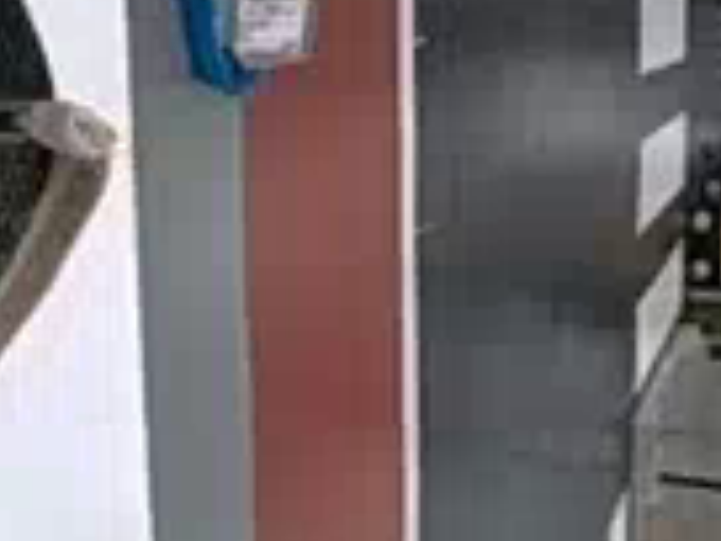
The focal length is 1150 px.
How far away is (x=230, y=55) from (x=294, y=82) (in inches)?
15.83

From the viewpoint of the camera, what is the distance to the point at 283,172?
94.57 inches

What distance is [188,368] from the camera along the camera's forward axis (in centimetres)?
211.1

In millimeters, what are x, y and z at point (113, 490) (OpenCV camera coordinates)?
(-102, 90, 503)

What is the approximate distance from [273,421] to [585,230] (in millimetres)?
3183

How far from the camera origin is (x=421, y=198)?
3199mm

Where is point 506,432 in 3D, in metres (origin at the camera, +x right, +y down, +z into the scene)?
(0.530, 0.570, 4.206)

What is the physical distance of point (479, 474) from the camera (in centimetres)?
395.1

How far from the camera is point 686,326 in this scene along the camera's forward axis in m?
8.539

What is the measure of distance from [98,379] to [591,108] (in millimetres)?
5002

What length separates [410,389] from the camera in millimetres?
3215

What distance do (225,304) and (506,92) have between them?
1.984m

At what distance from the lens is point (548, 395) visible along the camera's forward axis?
4.831 m

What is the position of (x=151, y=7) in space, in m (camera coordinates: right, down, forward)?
(-0.346, -0.438, 1.894)

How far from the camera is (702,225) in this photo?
883.8 cm

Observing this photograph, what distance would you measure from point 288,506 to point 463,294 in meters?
1.267

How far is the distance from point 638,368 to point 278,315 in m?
4.912

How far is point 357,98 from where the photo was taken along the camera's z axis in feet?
8.947
